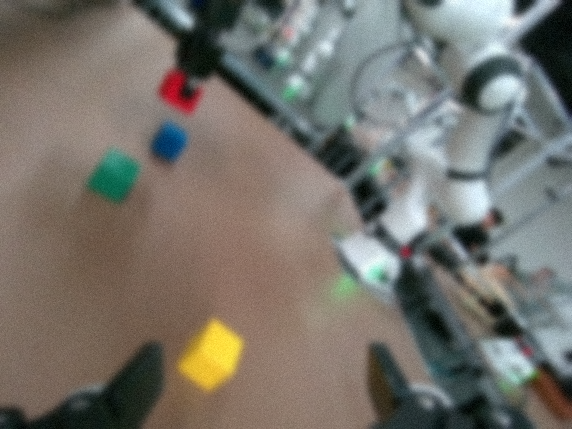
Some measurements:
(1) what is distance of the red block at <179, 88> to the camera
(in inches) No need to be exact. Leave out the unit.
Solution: 22
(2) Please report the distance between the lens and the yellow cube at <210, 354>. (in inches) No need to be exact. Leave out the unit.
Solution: 15
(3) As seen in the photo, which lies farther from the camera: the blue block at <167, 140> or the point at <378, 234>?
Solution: point at <378, 234>
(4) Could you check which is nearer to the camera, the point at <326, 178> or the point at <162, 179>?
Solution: point at <162, 179>
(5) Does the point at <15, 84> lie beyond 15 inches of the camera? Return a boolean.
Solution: true
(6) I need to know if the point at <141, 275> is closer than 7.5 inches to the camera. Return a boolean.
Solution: false
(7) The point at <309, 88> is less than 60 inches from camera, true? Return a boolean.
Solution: false
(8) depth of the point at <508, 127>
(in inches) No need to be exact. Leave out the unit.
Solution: 31
